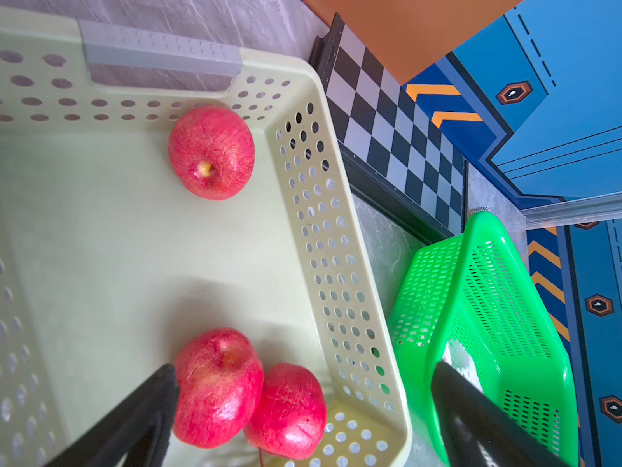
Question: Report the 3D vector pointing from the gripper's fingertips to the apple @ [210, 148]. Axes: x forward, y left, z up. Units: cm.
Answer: (7.8, 6.4, 10.1)

